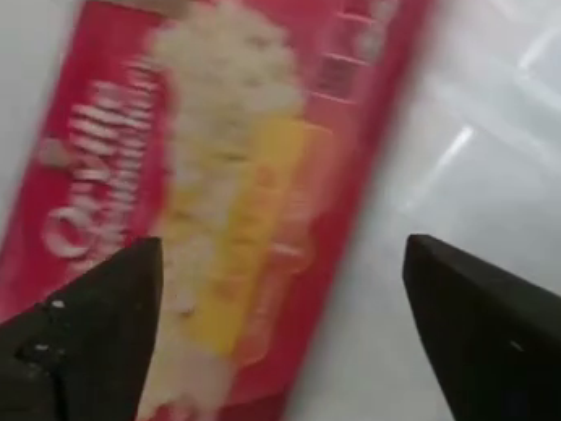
I need to move sideways to line up with the popcorn bag at (240,52), and the move is 0.8 cm to the left.
The vertical component of the popcorn bag at (240,52)'s offset from the gripper axis, in the wrist image, is 3.4 cm up.
Projected onto the approach axis, the distance from the fingertips to the popcorn bag at (240,52) comes to 5.4 cm.
